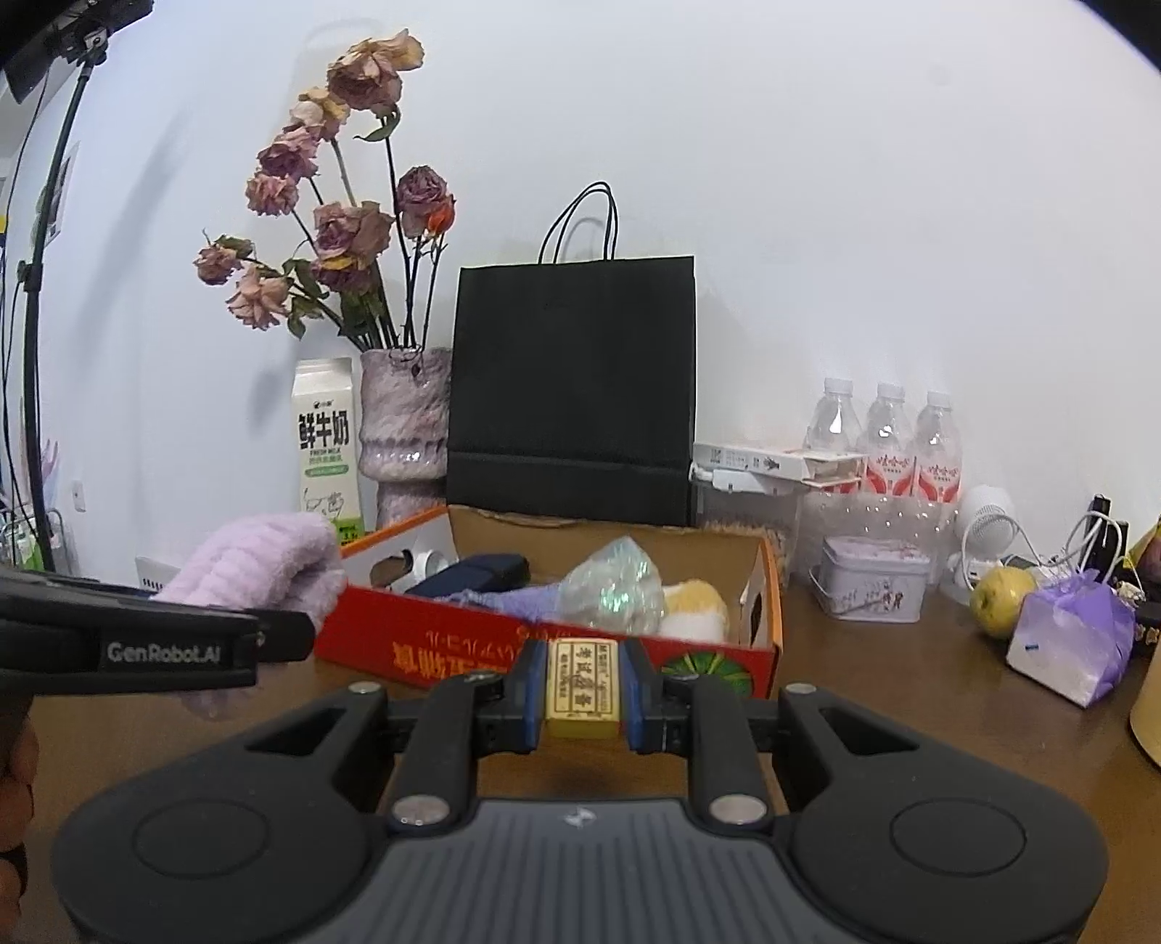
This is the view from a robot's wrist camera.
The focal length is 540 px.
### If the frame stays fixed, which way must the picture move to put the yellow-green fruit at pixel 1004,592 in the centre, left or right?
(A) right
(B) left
B

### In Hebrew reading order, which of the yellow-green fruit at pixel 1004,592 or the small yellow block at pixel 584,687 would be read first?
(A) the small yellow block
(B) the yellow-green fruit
B

